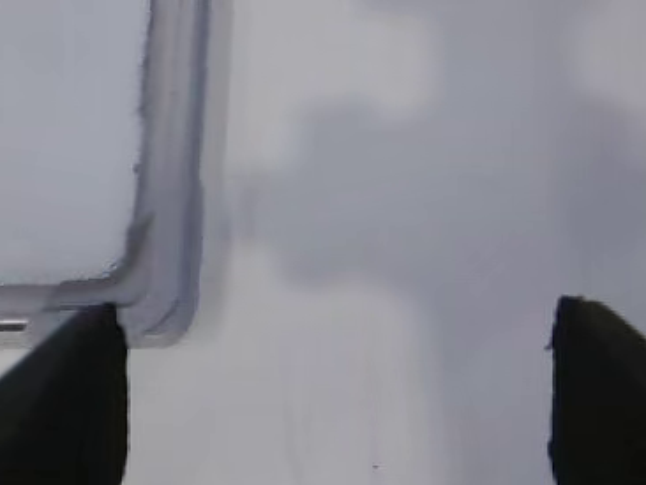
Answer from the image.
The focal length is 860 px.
- point <258, 300> or point <579, 339> nearer to camera
(A) point <258, 300>
(B) point <579, 339>
- (B) point <579, 339>
- From the camera's point of view, is point <431, 134> or point <270, 443> farther away?
(A) point <270, 443>
(B) point <431, 134>
- (B) point <431, 134>
- How far off is point <66, 129> from whoever took this picture?
(A) 1.21 m
(B) 0.50 m
(C) 0.78 m
(D) 0.32 m
- (D) 0.32 m
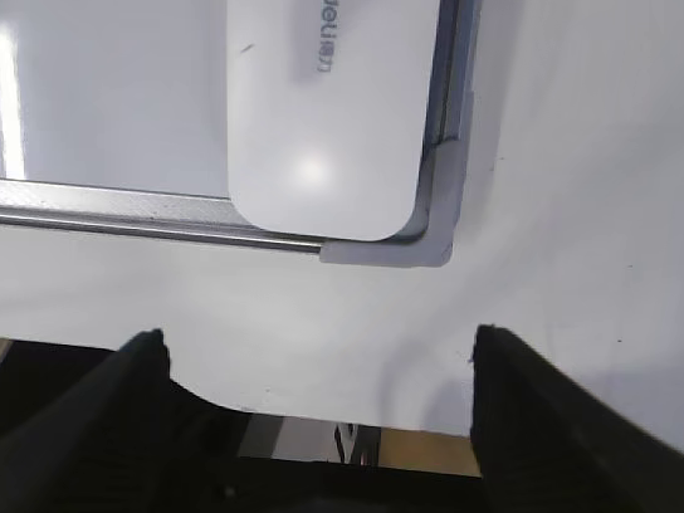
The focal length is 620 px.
- point <180, 156> or point <358, 152> nearer to camera
(A) point <180, 156>
(B) point <358, 152>
- (B) point <358, 152>
- From the camera's point of view, is point <76, 28> or point <268, 375> farther away?
(A) point <76, 28>
(B) point <268, 375>
- (B) point <268, 375>
- How far off is point <600, 147> from whoever took this picture?
(A) 0.42 m
(B) 0.22 m
(C) 0.79 m
- (B) 0.22 m
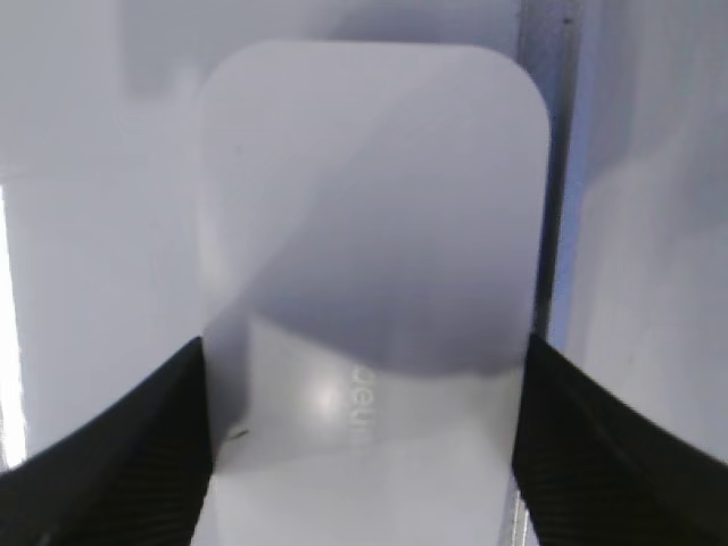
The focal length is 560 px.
- point <230, 203> or point <122, 393> nearer to camera
(A) point <122, 393>
(B) point <230, 203>
- (B) point <230, 203>
- From the camera's point of view, is point <19, 213> or point <291, 443> farther away?
(A) point <291, 443>
(B) point <19, 213>
- (B) point <19, 213>
- How far off is point <552, 247> from whoever took this picture?
(A) 0.15 m
(B) 0.10 m
- (A) 0.15 m
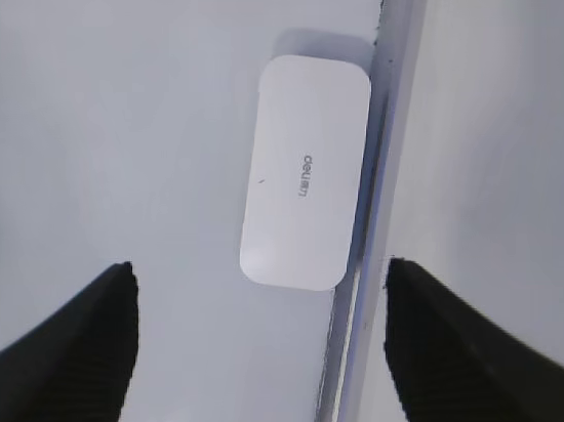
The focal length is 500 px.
- How far off is point <111, 372> from whoever took this picture?
(A) 0.10 m
(B) 0.22 m
- (A) 0.10 m
